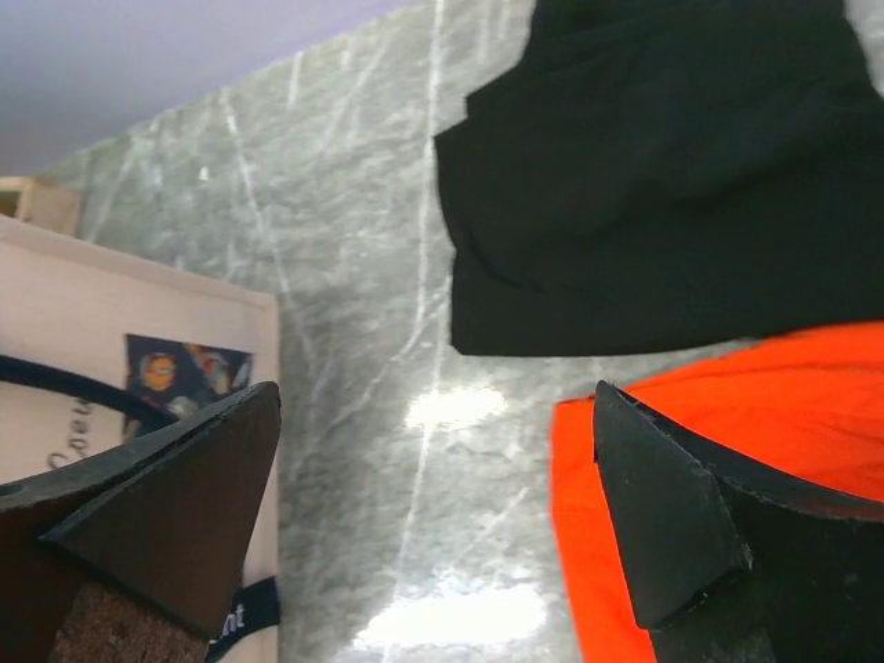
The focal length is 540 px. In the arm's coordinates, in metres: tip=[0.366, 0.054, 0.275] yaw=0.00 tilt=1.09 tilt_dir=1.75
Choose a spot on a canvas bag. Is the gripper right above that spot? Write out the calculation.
Canvas bag: pixel (160, 332)
Spot straight below the gripper: (566, 416)
Offset right in the image ≈ -0.248 m
Offset up in the image ≈ 0.054 m
Image right, in the arm's axes = (cos(yaw), sin(yaw)) = (cos(0.00), sin(0.00)) = (1.000, 0.000)
Image up, in the arm's axes = (-sin(yaw), cos(yaw)) = (0.000, 1.000)
Move = offset right * image right + offset up * image up = -0.248 * (1.000, 0.000) + 0.054 * (0.000, 1.000) = (-0.248, 0.054) m
New position = tip + move = (0.366, 0.054) + (-0.248, 0.054) = (0.118, 0.108) m
Length of the move = sqrt((-0.248)^2 + 0.054^2) = 0.254 m
Lined up (within 0.02 m)? 0.254 >= 0.02, so no
